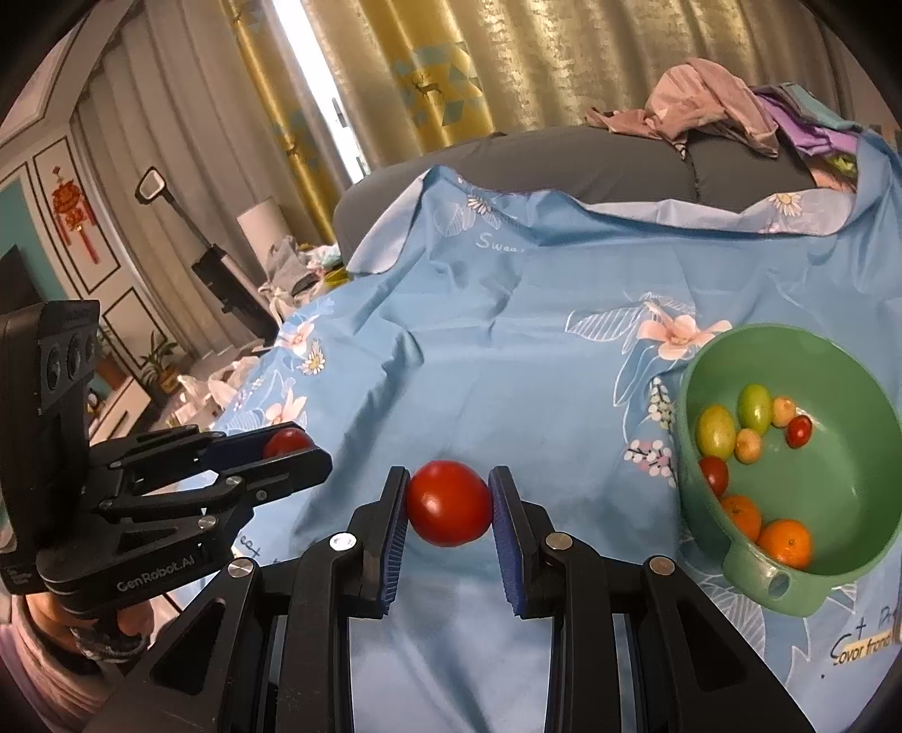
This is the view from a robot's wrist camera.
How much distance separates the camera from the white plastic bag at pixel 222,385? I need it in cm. 67.4
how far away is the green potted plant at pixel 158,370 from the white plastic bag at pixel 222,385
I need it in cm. 170.2
